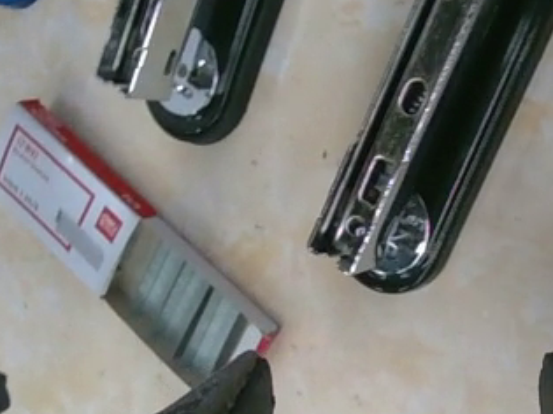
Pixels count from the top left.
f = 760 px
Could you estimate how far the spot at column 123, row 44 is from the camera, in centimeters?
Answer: 23.9 cm
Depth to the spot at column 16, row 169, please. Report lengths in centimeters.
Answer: 30.5 cm
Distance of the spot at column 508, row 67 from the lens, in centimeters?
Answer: 19.2 cm
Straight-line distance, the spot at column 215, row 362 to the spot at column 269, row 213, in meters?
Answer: 0.056 m
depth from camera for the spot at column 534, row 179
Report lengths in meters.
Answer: 0.200 m
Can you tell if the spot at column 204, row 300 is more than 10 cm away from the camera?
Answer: yes
